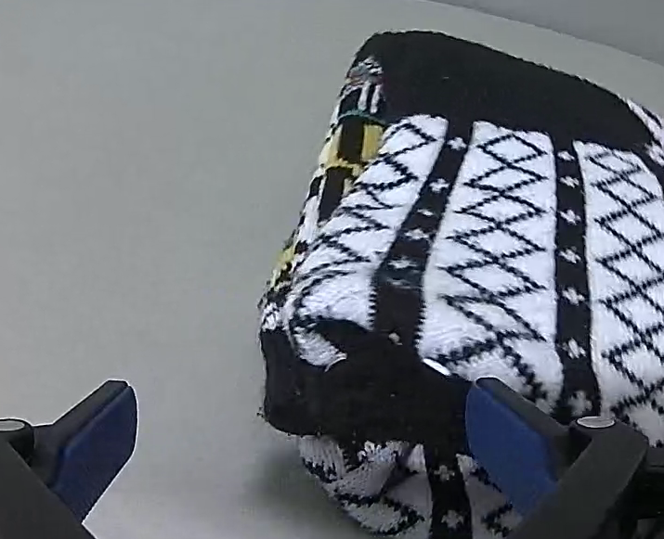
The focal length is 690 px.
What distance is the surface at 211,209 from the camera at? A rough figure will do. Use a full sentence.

The distance between the lens and the surface at 211,209 is 39cm.

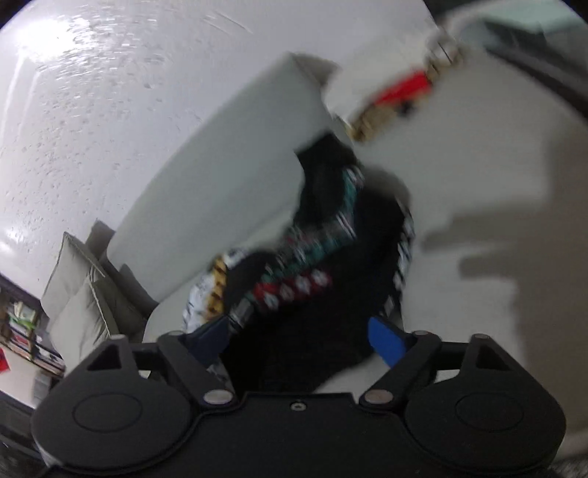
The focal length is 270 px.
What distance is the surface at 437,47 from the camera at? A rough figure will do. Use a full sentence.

The distance between the lens and the surface at 437,47 is 29cm.

